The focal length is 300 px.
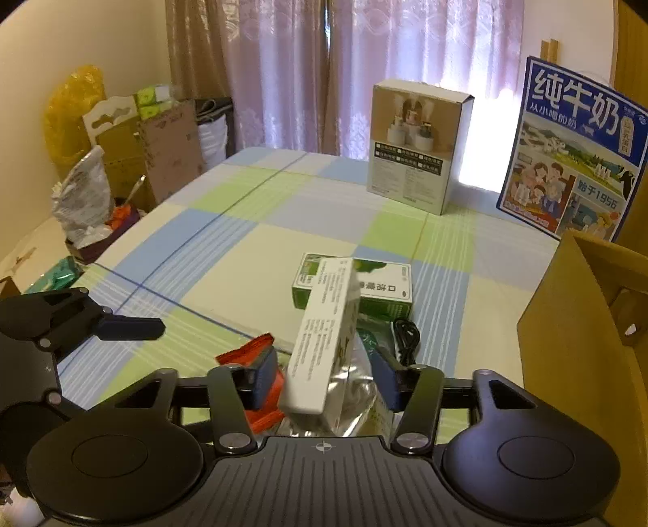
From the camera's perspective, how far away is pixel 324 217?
42.4 cm

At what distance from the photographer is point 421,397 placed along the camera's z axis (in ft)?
0.248

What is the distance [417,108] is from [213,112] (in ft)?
3.861

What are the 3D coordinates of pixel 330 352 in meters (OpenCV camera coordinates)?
(0.005, 0.040, 0.170)

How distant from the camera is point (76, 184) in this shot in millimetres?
748

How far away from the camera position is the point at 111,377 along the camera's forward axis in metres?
0.233

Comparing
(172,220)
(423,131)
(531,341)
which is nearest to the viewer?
(531,341)

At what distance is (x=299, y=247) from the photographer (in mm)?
372

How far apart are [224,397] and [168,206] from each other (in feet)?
1.571

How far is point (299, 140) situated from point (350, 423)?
1.427 metres

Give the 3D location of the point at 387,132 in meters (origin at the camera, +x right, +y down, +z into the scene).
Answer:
(0.094, -0.214, 0.394)

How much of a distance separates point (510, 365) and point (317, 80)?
1.335 metres

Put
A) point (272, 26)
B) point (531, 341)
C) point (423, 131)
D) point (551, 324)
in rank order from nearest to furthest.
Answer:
point (551, 324) < point (531, 341) < point (423, 131) < point (272, 26)

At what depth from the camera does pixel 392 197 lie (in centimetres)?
45.7

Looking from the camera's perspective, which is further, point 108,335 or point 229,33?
point 229,33

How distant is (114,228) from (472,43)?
148.4 cm

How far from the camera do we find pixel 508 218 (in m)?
0.430

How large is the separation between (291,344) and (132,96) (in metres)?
1.487

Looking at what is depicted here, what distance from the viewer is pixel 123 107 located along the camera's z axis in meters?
1.011

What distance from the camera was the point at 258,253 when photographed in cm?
36.5

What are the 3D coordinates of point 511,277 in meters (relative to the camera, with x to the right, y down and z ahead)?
(0.238, -0.005, 0.330)

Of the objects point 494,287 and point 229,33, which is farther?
point 229,33

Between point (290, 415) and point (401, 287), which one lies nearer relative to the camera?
point (290, 415)
